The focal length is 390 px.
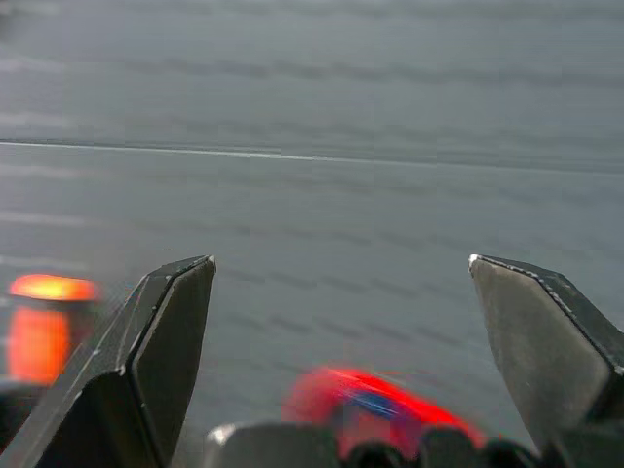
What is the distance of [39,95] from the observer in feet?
0.591

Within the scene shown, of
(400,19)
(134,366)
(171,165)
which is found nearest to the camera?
(134,366)

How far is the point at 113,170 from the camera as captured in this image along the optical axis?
186 millimetres

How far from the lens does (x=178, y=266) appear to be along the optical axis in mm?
88

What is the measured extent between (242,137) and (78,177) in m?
0.086

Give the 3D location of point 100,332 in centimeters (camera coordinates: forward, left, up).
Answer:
(6.6, 3.6, -1.7)

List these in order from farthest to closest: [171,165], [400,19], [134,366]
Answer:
[171,165]
[400,19]
[134,366]

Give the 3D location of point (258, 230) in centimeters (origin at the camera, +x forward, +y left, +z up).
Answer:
(18.6, 2.6, 0.3)

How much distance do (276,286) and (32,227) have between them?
0.432 ft

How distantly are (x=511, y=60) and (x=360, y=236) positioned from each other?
0.097 m

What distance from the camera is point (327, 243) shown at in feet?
0.603

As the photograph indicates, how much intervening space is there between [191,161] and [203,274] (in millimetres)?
103

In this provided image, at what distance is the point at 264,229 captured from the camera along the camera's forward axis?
18.5 centimetres

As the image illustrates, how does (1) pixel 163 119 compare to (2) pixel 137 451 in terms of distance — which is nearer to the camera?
(2) pixel 137 451

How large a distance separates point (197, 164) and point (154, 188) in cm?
2.5

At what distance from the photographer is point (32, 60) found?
176mm

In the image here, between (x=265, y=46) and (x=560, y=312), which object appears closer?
(x=560, y=312)

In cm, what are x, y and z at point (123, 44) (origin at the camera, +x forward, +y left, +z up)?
(17.0, 8.5, 8.6)

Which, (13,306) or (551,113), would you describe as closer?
(551,113)

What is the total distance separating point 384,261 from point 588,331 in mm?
119

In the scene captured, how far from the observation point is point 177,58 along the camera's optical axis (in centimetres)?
17.0

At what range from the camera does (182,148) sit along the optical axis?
180 millimetres

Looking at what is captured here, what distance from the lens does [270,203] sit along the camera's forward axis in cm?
18.2
